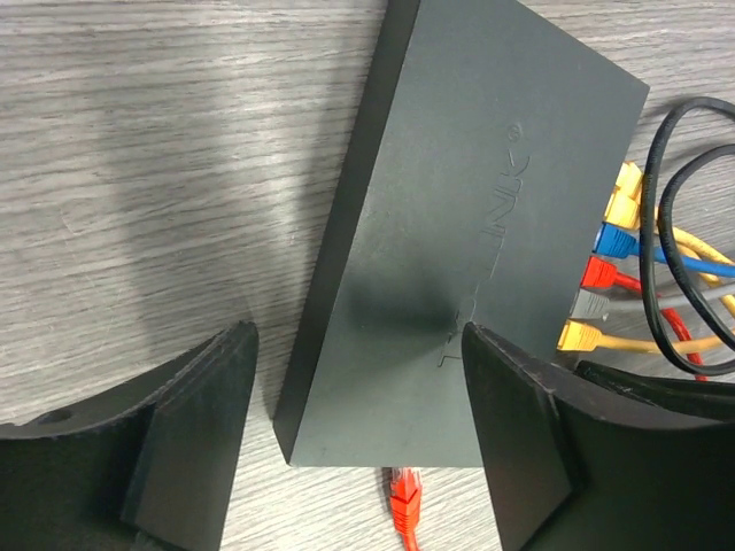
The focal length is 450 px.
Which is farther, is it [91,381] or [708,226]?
[708,226]

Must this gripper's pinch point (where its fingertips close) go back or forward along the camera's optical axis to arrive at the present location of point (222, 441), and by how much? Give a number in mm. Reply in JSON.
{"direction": "back", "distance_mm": 36}

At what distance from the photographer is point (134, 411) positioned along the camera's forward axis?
7.5 centimetres

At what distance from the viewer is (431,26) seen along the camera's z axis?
12.5 centimetres

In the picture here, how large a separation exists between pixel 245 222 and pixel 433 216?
0.06 metres

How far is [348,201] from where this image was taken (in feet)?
0.46

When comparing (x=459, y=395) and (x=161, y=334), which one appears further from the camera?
(x=459, y=395)

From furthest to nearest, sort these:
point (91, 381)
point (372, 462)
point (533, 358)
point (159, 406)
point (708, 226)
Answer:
1. point (708, 226)
2. point (372, 462)
3. point (91, 381)
4. point (533, 358)
5. point (159, 406)

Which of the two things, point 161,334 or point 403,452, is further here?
point 403,452

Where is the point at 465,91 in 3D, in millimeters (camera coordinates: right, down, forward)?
(29, -56, 134)

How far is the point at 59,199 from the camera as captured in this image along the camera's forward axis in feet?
0.40

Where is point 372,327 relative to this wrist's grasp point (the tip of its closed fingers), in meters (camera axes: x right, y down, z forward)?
(0.005, -0.003, -0.008)

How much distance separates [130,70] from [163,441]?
0.324 ft

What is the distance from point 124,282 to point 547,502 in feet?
0.41

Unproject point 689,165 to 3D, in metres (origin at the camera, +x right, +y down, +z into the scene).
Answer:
(0.152, -0.053, 0.211)

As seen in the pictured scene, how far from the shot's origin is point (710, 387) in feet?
0.66

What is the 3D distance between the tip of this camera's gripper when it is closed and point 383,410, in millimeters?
28

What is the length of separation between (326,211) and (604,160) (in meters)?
0.10

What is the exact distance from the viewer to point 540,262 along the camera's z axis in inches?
6.43

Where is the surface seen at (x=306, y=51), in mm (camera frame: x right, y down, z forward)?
(-19, -70, 137)

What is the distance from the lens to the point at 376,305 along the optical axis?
0.458ft

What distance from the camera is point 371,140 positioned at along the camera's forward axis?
13.3 cm

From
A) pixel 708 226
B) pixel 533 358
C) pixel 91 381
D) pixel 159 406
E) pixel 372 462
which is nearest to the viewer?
pixel 159 406

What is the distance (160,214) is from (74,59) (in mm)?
44

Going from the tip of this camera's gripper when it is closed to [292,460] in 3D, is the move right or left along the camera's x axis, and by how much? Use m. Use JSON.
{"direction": "left", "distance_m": 0.021}

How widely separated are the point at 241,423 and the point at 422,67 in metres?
0.12

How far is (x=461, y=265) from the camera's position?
149 mm
